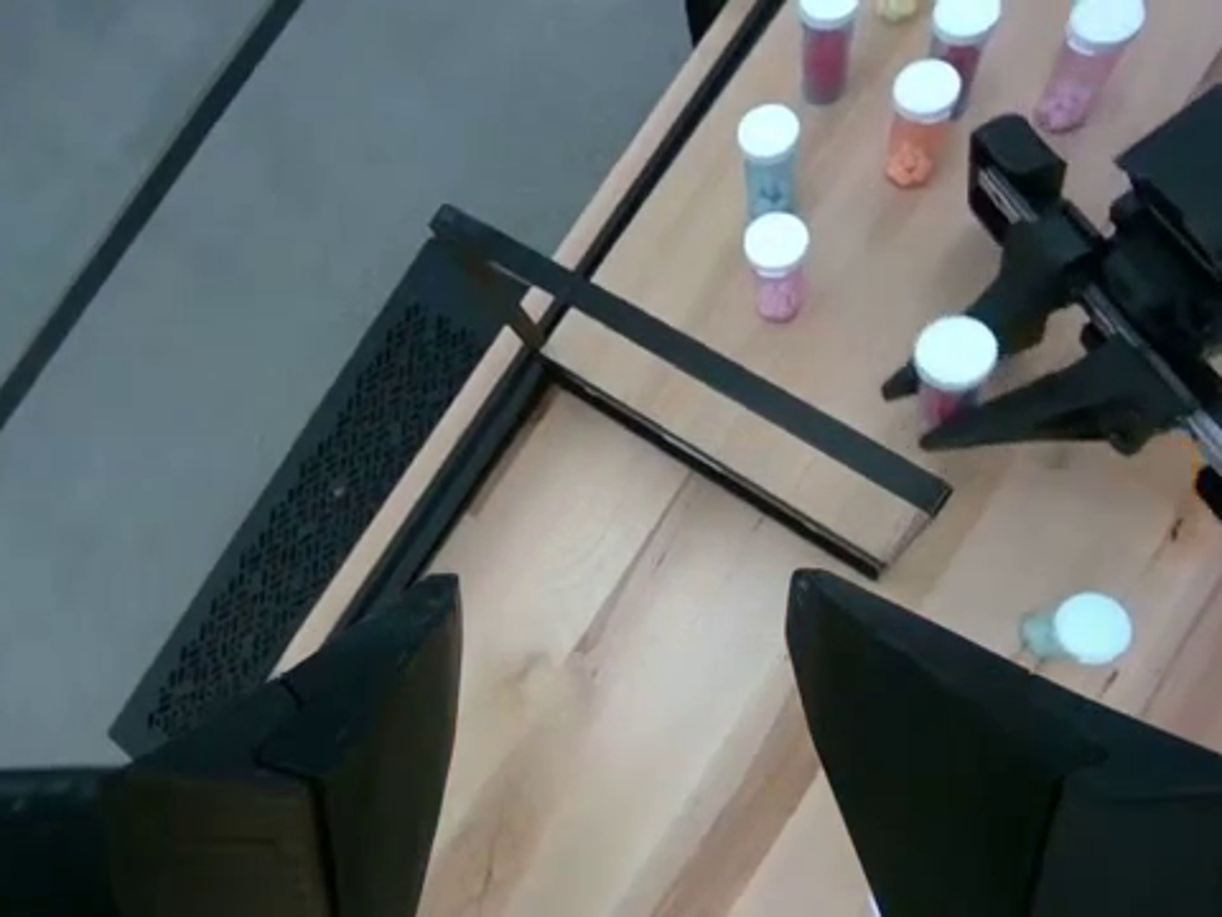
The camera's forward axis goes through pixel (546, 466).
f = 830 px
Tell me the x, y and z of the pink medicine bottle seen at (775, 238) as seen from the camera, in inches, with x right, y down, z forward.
(3.8, -3.8, 13.6)

